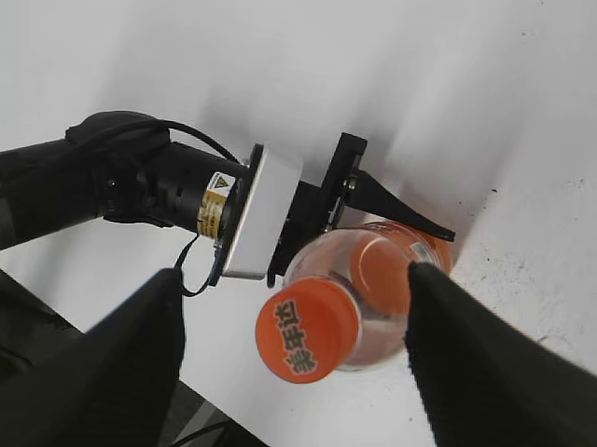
* **point column 560, row 19 z distance from camera:** 319 millimeters
* **point column 514, row 219 z distance from camera:** 333 millimeters
* **point column 377, row 400 z distance from camera:** 373 millimeters
* **point column 197, row 23 z distance from camera:** 436 millimeters
* **point column 66, row 65 z distance from camera:** 504 millimeters
* **point column 1, row 281 z distance from camera:** 1342 millimeters
